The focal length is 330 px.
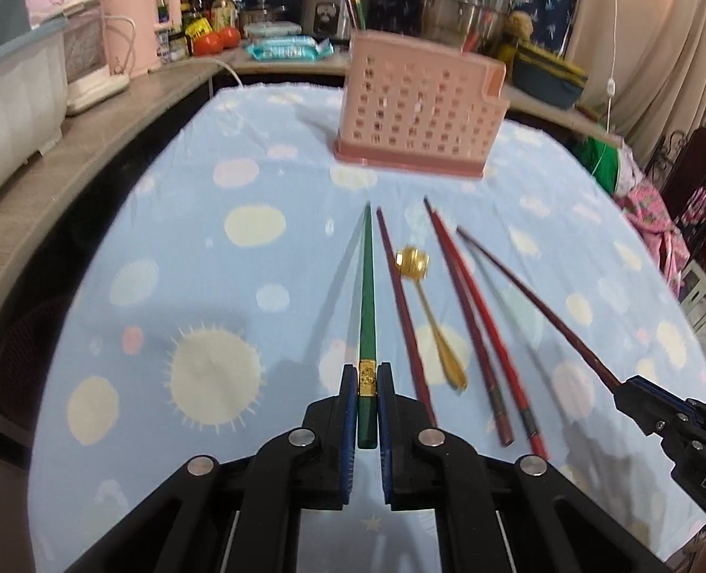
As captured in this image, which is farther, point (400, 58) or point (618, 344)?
point (400, 58)

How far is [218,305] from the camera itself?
0.216 m

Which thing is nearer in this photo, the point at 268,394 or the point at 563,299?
the point at 268,394

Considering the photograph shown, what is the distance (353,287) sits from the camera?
241mm

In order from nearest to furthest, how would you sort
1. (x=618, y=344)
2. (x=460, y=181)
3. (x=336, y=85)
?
(x=618, y=344)
(x=460, y=181)
(x=336, y=85)

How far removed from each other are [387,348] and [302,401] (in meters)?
0.065

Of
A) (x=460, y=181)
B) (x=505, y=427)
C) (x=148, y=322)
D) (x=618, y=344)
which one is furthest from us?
(x=460, y=181)

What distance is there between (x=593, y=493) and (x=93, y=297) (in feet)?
1.310

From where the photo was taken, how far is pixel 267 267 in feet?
0.795

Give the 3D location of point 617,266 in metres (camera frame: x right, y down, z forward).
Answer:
(0.318, -0.024, 0.304)

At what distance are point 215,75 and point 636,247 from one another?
0.808 m

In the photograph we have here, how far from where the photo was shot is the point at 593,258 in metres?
0.305

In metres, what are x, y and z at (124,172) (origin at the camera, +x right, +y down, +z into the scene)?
(-0.299, -0.147, 0.337)

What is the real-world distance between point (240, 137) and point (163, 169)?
0.105 meters

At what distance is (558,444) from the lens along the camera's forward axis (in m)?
0.174

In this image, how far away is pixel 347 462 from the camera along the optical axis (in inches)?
2.92

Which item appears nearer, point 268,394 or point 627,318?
point 268,394

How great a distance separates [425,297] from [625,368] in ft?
0.667

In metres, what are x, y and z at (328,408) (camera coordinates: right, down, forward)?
(-0.008, 0.037, 0.095)

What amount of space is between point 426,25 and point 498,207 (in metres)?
0.764

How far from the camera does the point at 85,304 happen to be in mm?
200

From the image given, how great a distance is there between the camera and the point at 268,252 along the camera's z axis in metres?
0.252

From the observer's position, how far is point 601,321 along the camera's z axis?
248 millimetres
